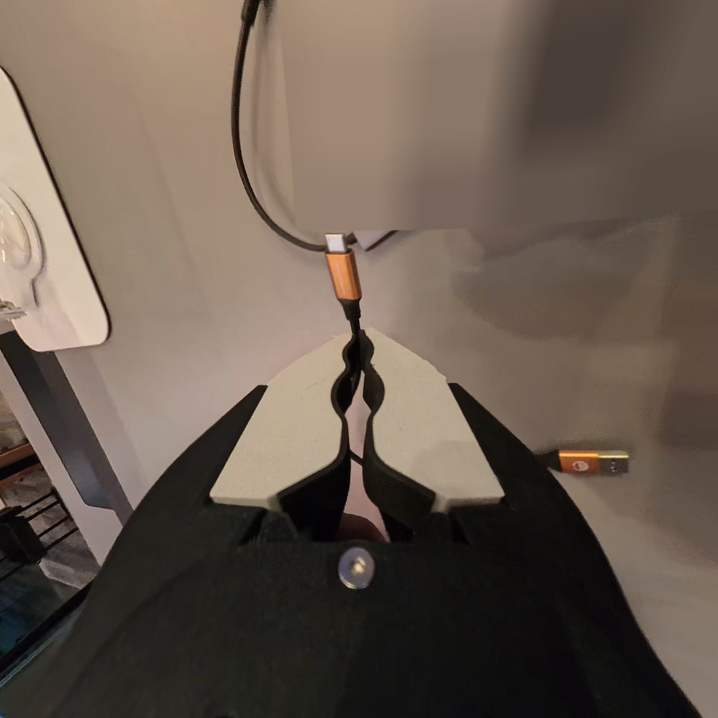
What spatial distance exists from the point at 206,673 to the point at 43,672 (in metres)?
4.56

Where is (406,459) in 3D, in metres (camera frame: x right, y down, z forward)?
(0.011, 0.024, 0.071)

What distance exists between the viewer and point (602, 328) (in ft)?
0.48

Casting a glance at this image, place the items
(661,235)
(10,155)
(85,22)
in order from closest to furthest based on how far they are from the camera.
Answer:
(661,235) → (85,22) → (10,155)

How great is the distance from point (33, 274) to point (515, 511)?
427mm

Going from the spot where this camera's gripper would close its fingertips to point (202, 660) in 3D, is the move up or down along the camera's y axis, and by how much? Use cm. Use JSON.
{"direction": "down", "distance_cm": 5.1}

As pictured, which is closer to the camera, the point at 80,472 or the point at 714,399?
the point at 714,399

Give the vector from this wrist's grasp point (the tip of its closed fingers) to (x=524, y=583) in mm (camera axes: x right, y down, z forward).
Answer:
(26, 46, -95)

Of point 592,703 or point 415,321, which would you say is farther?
point 415,321

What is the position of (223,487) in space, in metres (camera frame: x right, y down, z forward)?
(-0.029, 0.028, 0.065)

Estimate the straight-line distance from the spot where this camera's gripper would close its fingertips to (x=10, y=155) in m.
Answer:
0.35

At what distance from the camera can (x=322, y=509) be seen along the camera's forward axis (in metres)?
0.07

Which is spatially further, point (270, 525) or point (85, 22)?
point (85, 22)

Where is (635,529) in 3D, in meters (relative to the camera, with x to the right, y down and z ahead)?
(0.158, 0.098, 0.172)

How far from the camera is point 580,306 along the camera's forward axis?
0.15 metres

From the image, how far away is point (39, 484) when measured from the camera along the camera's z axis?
230.5cm

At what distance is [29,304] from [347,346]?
39.2 centimetres

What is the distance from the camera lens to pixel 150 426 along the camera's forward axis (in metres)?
0.32

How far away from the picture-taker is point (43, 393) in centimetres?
37.6

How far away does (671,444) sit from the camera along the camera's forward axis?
0.500 feet

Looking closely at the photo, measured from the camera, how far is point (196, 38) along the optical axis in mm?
173

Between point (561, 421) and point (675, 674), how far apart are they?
0.19 m

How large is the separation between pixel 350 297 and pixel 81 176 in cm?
27.1

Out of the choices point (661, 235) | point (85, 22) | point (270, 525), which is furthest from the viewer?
point (85, 22)

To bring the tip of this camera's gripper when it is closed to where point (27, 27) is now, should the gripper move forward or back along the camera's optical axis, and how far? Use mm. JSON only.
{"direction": "forward", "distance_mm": 69}

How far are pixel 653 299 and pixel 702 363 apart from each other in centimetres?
3.7

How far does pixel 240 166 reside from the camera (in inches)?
6.80
